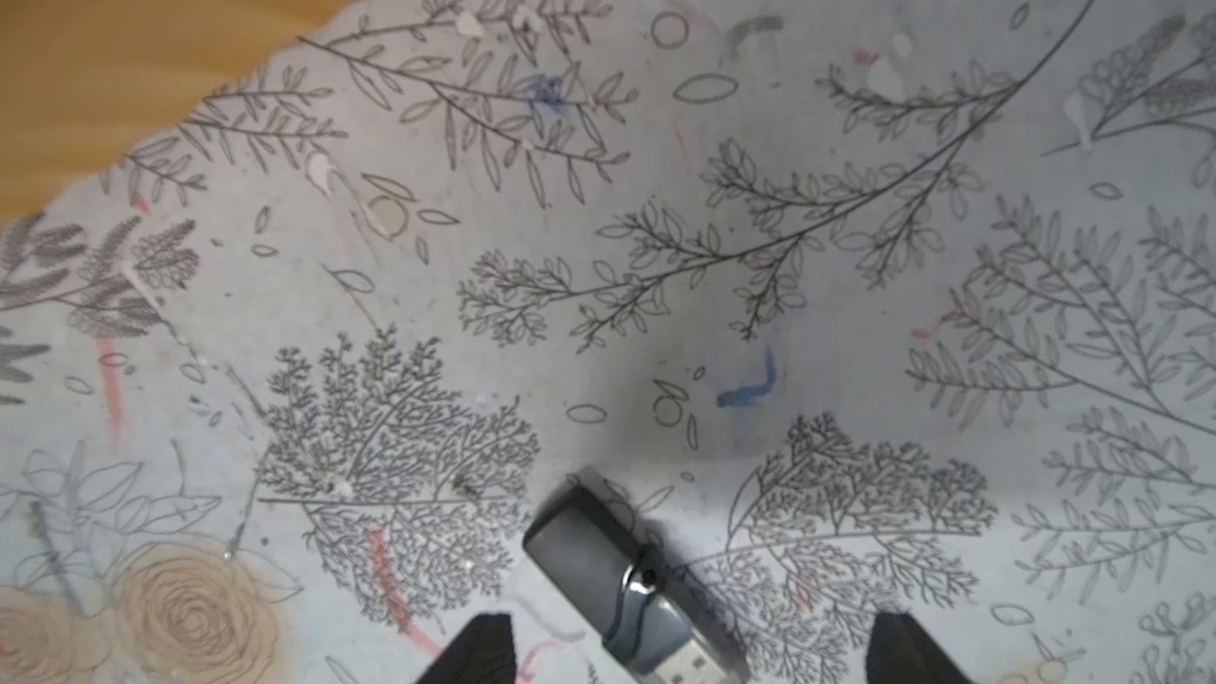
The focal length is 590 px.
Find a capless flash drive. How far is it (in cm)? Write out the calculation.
Location: (635, 600)
Endpoints: (599, 634), (675, 567)
Span in the image = √((675 - 599)² + (634 - 567)²) = 101 px
True span ≈ 2.0 cm
Distance = focal length × true span / span in the image = 590 × 2.0 / 101 = 11.7 cm
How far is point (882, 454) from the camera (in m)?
0.120
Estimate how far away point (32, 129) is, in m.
0.076
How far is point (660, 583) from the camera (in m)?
0.119
